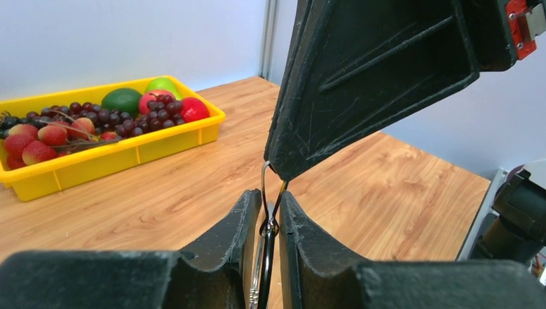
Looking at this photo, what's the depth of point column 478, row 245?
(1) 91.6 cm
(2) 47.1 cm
2

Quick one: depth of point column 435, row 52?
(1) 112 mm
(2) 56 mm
1

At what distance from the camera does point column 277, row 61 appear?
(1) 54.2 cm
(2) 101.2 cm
2

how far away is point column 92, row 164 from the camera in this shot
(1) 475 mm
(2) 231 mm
1

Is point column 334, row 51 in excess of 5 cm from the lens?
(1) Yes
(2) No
1

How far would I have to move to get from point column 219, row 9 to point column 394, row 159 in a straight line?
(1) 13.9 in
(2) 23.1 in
2

